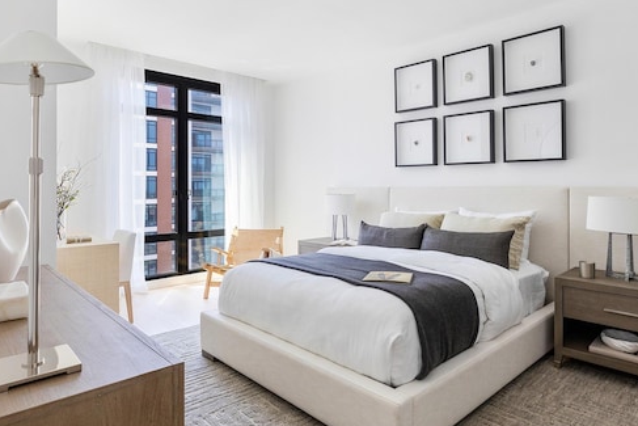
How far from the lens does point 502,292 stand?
2431mm

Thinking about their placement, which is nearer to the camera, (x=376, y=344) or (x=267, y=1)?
(x=376, y=344)

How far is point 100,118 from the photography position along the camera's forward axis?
4.31m

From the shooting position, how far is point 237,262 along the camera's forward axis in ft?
14.9

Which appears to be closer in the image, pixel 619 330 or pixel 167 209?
pixel 619 330

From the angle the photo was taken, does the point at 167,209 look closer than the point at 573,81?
No

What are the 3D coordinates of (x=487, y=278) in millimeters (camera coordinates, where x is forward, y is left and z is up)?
(2430, -1007, -386)

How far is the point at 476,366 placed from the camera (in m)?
2.09

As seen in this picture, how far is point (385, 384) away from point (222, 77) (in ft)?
14.5

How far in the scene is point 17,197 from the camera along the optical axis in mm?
2664

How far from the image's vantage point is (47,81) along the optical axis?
3.94 feet

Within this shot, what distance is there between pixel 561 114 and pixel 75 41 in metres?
4.46

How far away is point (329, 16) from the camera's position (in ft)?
11.1

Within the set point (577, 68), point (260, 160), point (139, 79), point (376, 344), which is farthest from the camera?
point (260, 160)

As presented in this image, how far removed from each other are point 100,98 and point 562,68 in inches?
168

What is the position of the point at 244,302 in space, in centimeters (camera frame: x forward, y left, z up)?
(265, 46, -55)

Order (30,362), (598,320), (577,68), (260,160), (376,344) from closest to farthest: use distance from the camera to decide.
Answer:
(30,362) < (376,344) < (598,320) < (577,68) < (260,160)

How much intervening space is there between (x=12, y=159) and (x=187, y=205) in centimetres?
255

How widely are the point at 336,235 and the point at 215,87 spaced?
8.16 feet

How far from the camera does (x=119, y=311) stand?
3868 mm

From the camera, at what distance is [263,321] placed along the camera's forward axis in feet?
8.16

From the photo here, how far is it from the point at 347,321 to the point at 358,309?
0.08 metres

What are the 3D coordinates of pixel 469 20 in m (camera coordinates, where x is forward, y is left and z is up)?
(3.34, -1.27, 1.62)
